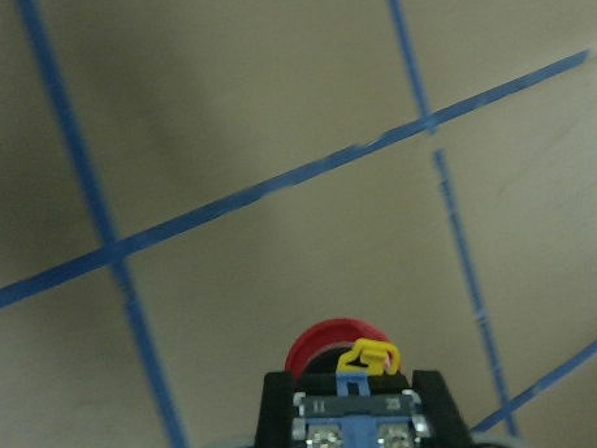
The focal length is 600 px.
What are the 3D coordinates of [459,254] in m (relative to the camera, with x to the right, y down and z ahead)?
(0.114, 0.022, 0.428)

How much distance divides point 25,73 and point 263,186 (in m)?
0.15

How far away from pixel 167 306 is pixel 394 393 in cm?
23.0

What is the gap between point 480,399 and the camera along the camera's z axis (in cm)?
44.3

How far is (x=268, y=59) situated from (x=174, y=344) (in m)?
0.18

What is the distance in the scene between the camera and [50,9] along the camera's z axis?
31.9 centimetres

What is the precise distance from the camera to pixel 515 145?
0.44m

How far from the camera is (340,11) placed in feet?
1.25

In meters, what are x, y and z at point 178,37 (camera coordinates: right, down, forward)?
(-0.069, -0.108, 0.345)

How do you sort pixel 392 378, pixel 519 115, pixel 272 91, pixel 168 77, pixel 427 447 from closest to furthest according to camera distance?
pixel 427 447
pixel 392 378
pixel 168 77
pixel 272 91
pixel 519 115

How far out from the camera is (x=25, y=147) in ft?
1.05

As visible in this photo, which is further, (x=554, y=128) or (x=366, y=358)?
(x=554, y=128)

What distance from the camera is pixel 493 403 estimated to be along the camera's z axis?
44.7 centimetres

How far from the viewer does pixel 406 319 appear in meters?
0.41

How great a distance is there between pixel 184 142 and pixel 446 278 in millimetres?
205

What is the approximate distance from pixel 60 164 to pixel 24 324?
0.09 meters

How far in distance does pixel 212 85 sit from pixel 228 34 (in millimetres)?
32

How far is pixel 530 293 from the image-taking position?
45.4cm

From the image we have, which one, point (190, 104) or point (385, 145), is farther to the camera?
point (385, 145)

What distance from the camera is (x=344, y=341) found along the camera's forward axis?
7.06 inches

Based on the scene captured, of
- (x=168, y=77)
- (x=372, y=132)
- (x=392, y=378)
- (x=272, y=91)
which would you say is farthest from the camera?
(x=372, y=132)

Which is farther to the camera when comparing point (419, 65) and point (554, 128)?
point (554, 128)

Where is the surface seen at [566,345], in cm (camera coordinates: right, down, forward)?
(20.8, 9.4, 47.1)
